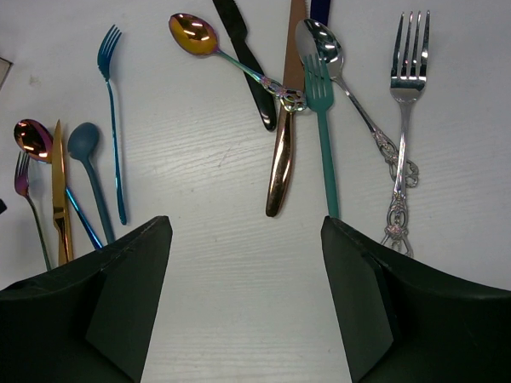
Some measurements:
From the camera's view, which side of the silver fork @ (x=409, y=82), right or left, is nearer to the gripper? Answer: left
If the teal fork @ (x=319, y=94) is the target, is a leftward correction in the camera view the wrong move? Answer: yes
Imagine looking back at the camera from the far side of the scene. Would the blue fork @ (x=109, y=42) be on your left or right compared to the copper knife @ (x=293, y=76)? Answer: right
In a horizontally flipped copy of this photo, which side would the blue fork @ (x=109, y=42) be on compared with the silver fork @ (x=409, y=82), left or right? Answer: right
